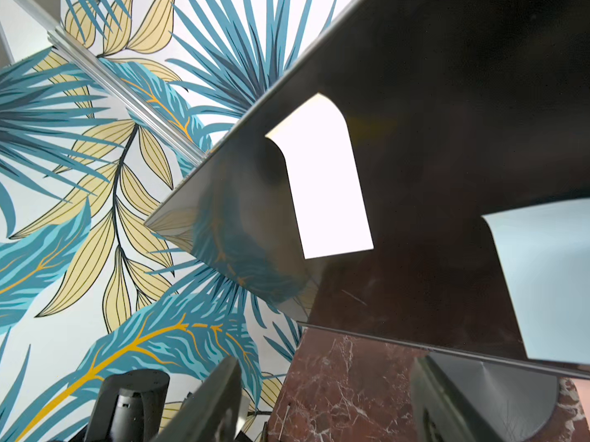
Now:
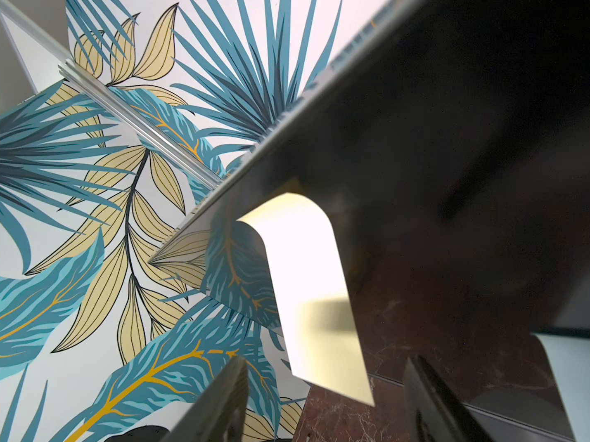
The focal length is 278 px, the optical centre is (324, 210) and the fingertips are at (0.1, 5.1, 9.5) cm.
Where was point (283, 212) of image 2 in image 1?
[305, 124]
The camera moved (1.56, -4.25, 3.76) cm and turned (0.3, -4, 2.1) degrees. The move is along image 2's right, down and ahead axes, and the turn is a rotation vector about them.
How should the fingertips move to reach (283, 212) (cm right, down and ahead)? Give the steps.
In image 1: (305, 124)
Lens distortion: small, but non-square pixels can throw off triangulation
Depth by eye: about 11.0 cm
Right of the camera = (x - centre x) * depth / focal length = (283 - 324) * 11.0 / 278 = -1.6 cm
Down from the camera = (y - centre y) * depth / focal length = (212 - 210) * 11.0 / 278 = 0.1 cm
Offset = (right, down, depth) - fingertips = (-1.6, 0.1, 11.0) - (0.1, 5.1, 9.5) = (-1.7, -5.0, 1.5) cm
Between the fingers? no
